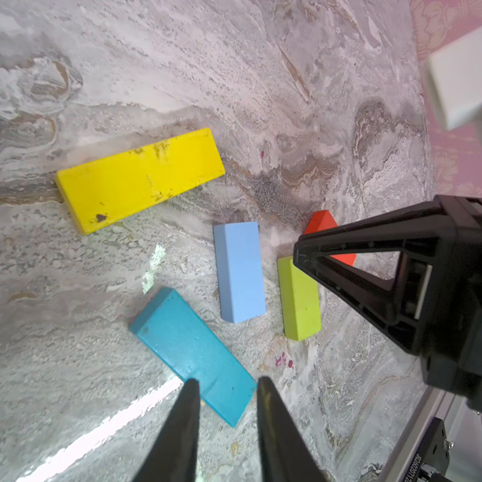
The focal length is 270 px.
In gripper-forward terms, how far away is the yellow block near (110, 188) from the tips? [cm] About 6.5 cm along the axis.
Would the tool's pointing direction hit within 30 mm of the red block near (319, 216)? no
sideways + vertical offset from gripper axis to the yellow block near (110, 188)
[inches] Move 2.3 in left and 1.9 in up.
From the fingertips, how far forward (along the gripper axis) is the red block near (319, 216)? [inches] 6.2 in ahead.
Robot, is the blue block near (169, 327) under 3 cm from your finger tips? no
